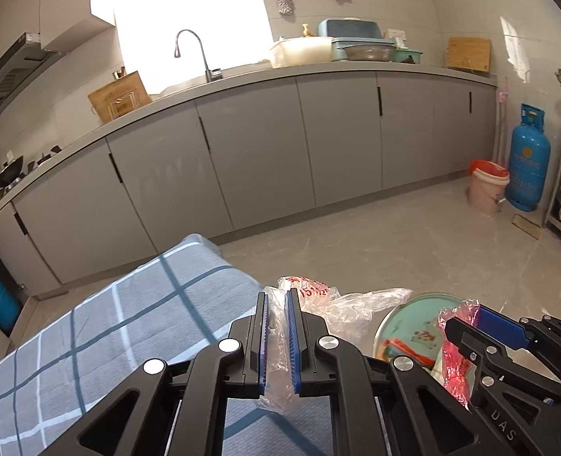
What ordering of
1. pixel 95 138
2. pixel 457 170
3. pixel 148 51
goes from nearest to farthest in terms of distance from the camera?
pixel 95 138 < pixel 148 51 < pixel 457 170

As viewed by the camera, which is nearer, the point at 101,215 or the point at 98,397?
the point at 98,397

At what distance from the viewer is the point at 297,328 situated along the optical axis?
0.084 meters

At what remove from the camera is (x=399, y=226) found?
112.2 cm

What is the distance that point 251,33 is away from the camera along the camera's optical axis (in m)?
1.152

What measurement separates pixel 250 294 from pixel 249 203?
0.880 meters

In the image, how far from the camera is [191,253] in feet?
1.298

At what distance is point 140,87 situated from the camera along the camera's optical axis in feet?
3.505

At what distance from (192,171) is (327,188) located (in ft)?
2.141

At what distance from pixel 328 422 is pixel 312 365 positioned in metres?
0.150

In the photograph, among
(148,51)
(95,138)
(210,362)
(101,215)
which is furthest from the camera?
(148,51)

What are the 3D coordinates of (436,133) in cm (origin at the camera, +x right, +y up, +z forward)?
(93.6, 57.2, 116.4)

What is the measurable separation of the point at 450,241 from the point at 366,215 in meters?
0.472

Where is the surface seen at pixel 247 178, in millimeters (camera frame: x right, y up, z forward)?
(-149, 222, 1080)

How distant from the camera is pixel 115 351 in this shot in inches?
9.35

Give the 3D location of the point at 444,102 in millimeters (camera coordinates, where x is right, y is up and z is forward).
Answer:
(972, 750, 1062)

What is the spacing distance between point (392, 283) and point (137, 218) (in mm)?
1162

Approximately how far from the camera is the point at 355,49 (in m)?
0.925

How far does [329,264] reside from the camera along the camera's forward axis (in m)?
1.009

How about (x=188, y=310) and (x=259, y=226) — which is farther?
(x=259, y=226)

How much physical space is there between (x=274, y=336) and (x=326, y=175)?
1127 millimetres

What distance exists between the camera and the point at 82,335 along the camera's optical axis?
0.843 feet

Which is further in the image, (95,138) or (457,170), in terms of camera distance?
(457,170)
